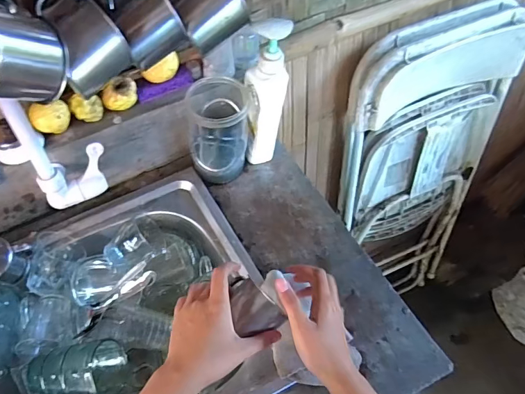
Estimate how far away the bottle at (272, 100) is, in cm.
60.7
